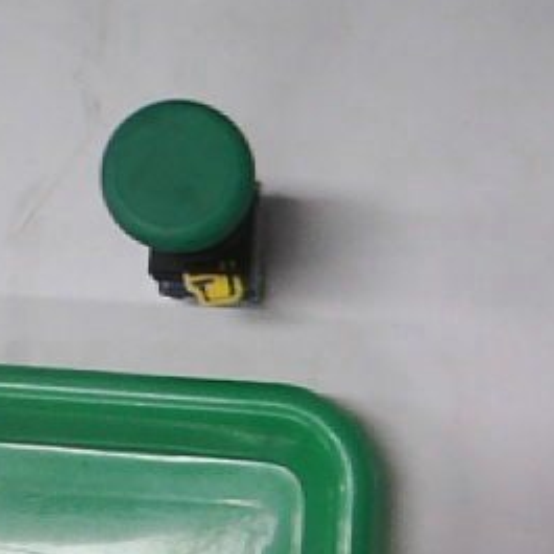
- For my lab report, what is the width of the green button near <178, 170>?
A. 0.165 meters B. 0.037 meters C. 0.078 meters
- B
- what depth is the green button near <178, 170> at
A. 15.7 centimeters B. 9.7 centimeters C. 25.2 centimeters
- C
